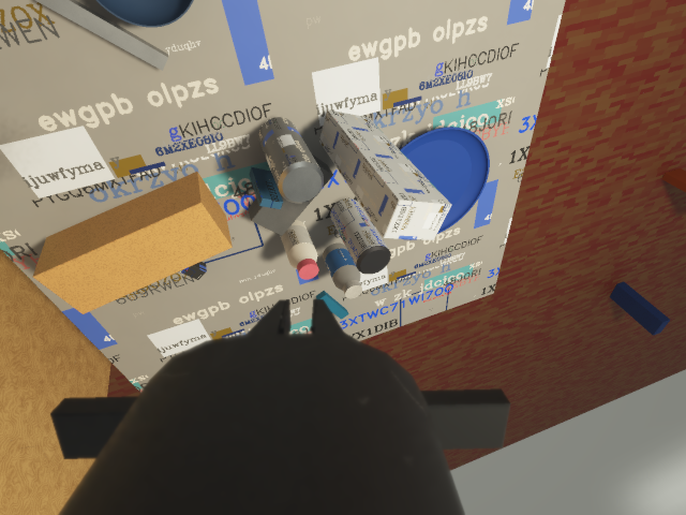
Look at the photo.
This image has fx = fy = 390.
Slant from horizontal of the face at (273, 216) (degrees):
0 deg
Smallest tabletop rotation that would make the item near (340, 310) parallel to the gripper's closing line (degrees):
57 deg
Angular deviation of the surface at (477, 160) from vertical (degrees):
68 deg
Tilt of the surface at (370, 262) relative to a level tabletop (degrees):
0 deg
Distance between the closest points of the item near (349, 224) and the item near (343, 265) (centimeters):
4cm
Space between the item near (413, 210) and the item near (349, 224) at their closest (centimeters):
9cm
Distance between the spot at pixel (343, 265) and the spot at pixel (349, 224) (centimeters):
9cm
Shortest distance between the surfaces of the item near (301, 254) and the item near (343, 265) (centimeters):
5cm
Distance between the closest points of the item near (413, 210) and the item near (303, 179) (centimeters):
3cm
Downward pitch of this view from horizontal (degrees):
45 deg
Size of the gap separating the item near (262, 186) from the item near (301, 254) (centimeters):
9cm
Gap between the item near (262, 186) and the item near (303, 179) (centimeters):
3cm
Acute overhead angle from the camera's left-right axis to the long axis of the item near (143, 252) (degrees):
16 deg
